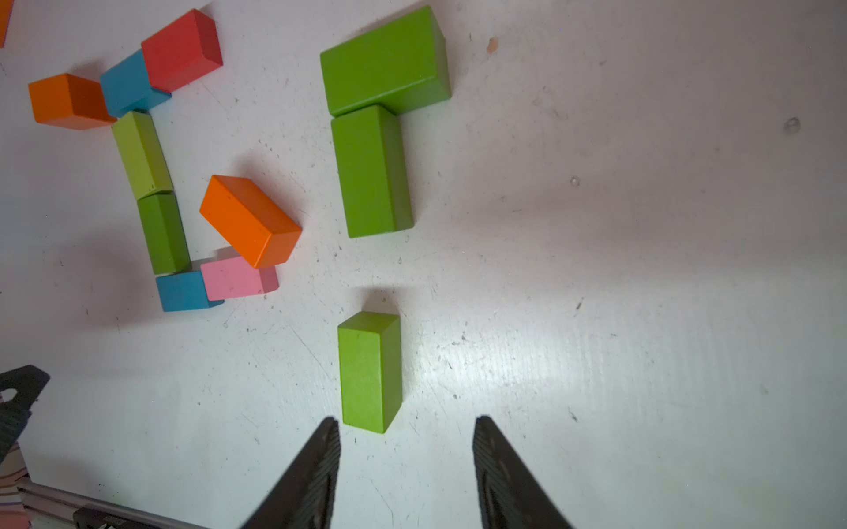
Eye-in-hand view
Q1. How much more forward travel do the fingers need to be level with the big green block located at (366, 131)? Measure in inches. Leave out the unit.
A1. 4.0

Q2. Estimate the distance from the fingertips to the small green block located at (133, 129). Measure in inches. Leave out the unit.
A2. 12.0

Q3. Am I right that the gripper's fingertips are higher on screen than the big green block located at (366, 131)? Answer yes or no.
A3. no

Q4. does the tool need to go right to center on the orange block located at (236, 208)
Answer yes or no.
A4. no

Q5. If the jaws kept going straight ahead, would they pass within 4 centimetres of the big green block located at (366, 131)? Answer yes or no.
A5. no

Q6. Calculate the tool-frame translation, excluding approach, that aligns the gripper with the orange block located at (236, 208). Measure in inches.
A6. left by 4.5, then up by 1.3

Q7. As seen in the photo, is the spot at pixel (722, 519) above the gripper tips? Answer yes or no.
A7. no

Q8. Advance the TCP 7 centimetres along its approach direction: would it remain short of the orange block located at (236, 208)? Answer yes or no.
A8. yes

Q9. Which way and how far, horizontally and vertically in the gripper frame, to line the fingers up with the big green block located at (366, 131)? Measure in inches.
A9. left by 0.9, then up by 3.0

